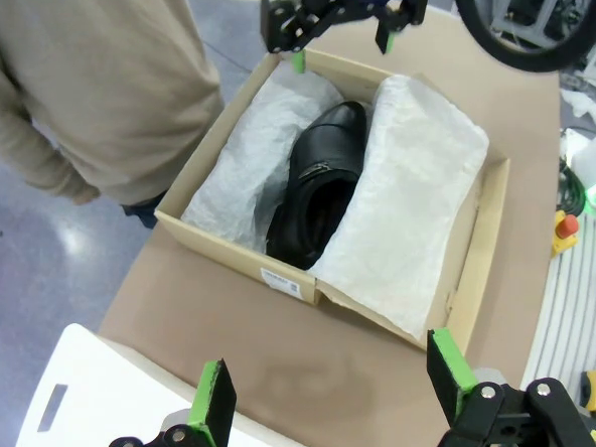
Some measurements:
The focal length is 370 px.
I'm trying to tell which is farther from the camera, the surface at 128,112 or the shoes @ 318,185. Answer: I think the surface at 128,112.
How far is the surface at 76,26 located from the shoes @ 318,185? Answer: roughly 40.6 centimetres
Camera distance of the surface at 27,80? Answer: The surface at 27,80 sits about 40.3 centimetres away.
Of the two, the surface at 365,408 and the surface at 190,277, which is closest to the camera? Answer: The surface at 365,408, it seems.
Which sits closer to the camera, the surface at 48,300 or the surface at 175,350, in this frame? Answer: The surface at 175,350 is nearer.
